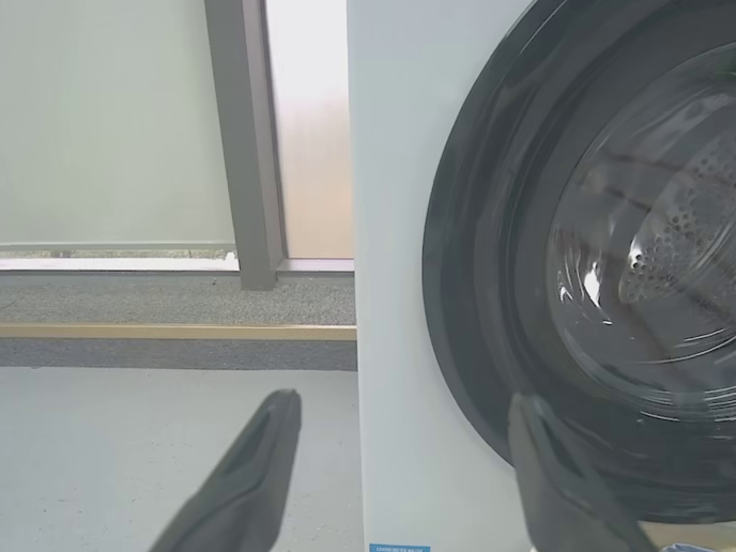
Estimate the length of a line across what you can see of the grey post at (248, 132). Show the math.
Actual span ≈ 12.6 cm
Edge pixels: (221, 135), (275, 130)
Span in pixels = sqrt((275 - 221)^2 + (135 - 130)^2) = 54 px
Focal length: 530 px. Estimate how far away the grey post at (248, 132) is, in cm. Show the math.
Distance from the camera = focal length * actual span / span in pixels = 530 * 12.6 / 54 = 123.7 cm
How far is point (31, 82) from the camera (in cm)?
119.3
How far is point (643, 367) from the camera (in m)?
0.490
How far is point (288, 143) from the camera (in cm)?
130.5
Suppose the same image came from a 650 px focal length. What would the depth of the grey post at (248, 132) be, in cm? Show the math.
Distance from the camera = focal length * actual span / span in pixels = 650 * 12.6 / 54 = 151.7 cm
